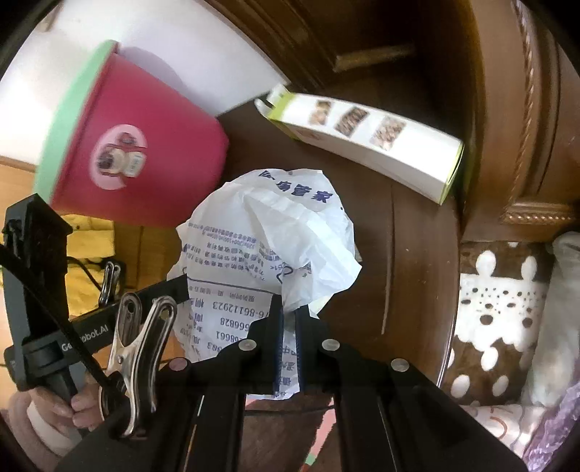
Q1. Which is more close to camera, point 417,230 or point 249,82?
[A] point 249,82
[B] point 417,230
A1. B

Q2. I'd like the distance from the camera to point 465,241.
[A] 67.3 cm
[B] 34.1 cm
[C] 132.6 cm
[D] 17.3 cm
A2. D

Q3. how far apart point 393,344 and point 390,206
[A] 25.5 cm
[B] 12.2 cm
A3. B

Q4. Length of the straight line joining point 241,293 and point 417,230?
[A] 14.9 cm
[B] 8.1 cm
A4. A

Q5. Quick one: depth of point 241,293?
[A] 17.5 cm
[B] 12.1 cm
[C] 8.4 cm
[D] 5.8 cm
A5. B

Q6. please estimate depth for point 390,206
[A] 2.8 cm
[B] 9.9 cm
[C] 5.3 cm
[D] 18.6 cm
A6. D

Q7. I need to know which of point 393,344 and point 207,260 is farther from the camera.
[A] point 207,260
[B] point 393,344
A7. B

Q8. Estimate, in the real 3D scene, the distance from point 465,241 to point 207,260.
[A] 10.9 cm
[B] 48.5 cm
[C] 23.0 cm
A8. C

